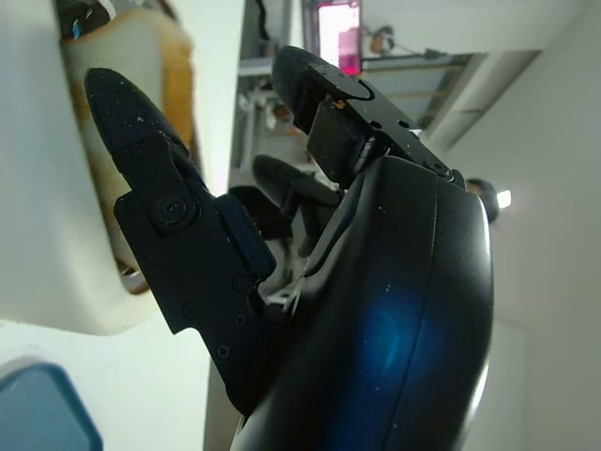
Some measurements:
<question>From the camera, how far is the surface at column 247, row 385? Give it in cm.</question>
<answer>6.8cm.</answer>
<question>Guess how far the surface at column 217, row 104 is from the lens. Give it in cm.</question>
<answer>56.7cm.</answer>
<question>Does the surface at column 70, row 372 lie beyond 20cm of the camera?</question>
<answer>Yes.</answer>
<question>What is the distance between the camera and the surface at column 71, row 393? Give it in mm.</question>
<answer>276mm.</answer>
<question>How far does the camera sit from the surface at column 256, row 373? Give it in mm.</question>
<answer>68mm.</answer>
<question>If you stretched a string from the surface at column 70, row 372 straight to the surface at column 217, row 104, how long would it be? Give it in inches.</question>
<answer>19.2in.</answer>
